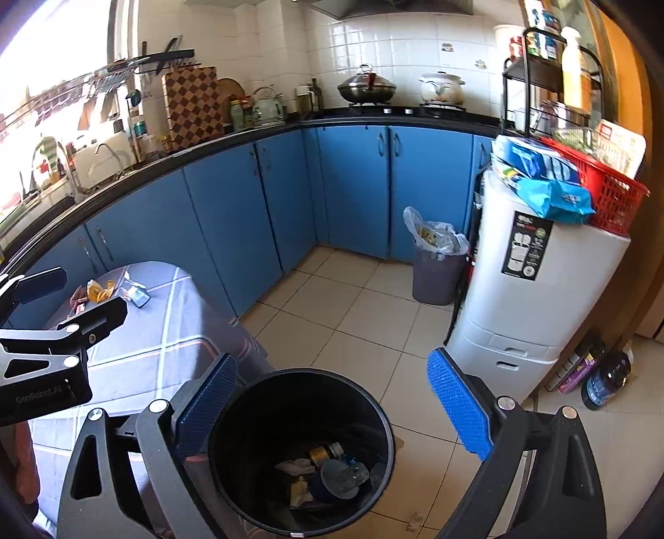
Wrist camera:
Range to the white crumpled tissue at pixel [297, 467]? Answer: 37.8 cm
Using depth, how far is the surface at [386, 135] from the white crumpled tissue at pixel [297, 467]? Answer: 120.4 cm
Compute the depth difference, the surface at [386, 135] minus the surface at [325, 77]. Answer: -36.0 cm
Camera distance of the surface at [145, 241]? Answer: 63.1 cm
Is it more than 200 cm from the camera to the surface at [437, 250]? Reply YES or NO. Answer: NO
